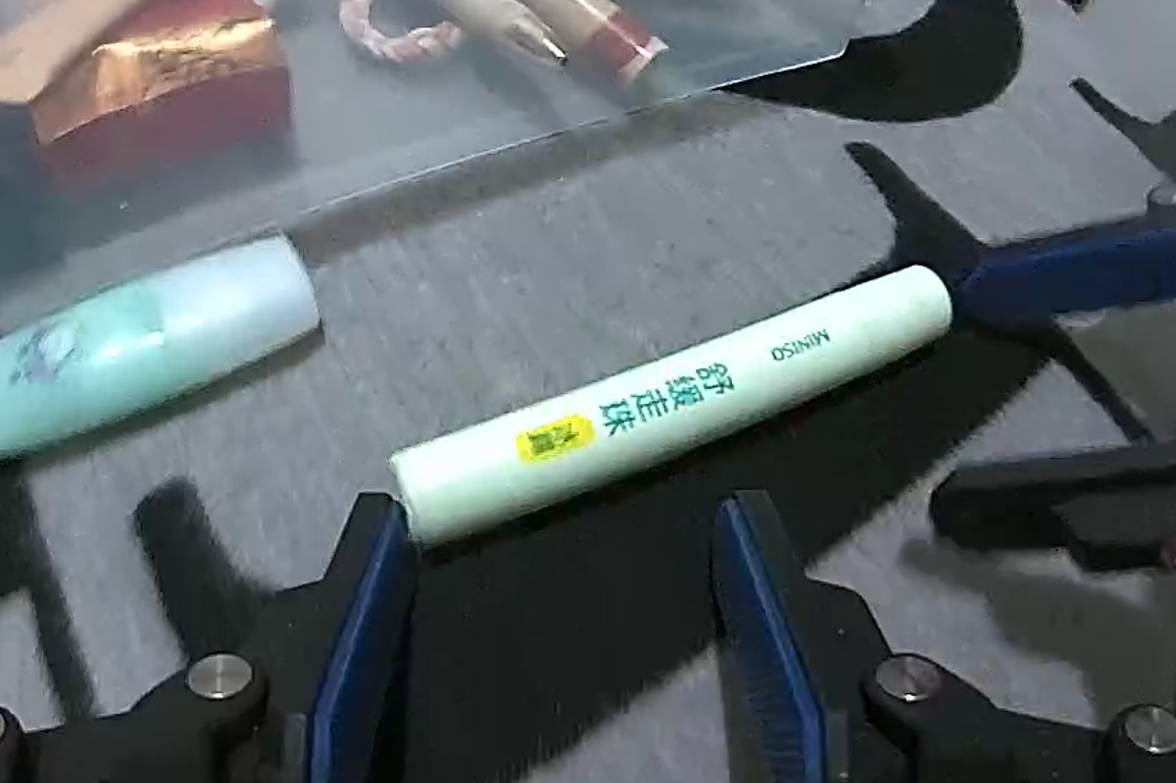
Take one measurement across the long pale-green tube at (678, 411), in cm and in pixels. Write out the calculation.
Real size ~ 1.5 cm
Opposite edges: (659, 359), (692, 450)
Size in the image = sqrt((692 - 659)**2 + (450 - 359)**2) = 97 px
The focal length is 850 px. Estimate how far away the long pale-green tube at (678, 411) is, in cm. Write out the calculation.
Depth = focal length * real size / size in the image = 850 * 1.5 / 97 = 13.1 cm
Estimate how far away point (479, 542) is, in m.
0.13
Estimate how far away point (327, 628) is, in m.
0.09
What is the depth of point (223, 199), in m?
0.15
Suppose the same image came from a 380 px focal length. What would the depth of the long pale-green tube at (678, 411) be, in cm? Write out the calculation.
Depth = focal length * real size / size in the image = 380 * 1.5 / 97 = 5.9 cm
